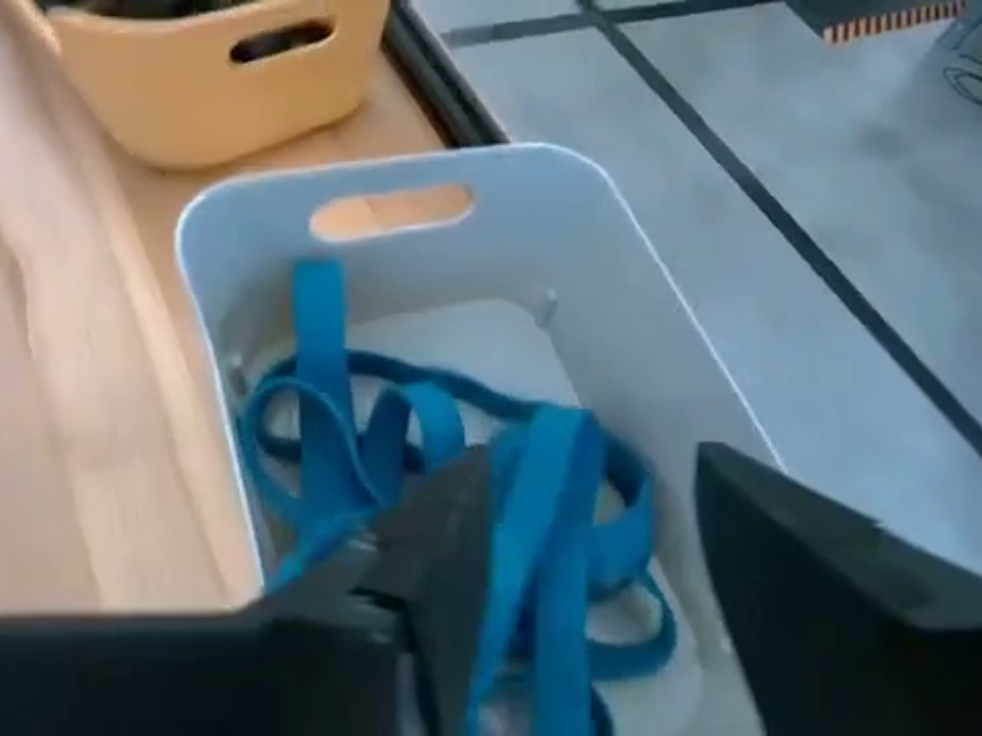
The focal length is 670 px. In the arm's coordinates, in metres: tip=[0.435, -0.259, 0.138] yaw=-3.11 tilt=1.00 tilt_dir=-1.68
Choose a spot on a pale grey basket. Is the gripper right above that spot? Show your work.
Pale grey basket: at (575, 215)
Going straight down, the gripper lands at: (493, 628)
Offset right in the picture ≈ 0.021 m
Offset up in the picture ≈ 0.140 m
Picture right, in the arm's axes = (cos(yaw), sin(yaw)) = (cos(-3.11), sin(-3.11)) = (-1.000, -0.032)
Picture up, in the arm's axes = (-sin(yaw), cos(yaw)) = (0.032, -1.000)
Move = offset right · picture right + offset up · picture up = 0.021 · (-1.000, -0.032) + 0.140 · (0.032, -1.000) = (-0.017, -0.141) m
Goal = tip + move = (0.435, -0.259) + (-0.017, -0.141) = (0.418, -0.400) m
Distance to move = √((-0.017)² + (-0.141)²) = 0.142 m
Lined up (within 0.02 m)? 0.142 ≥ 0.02, so no
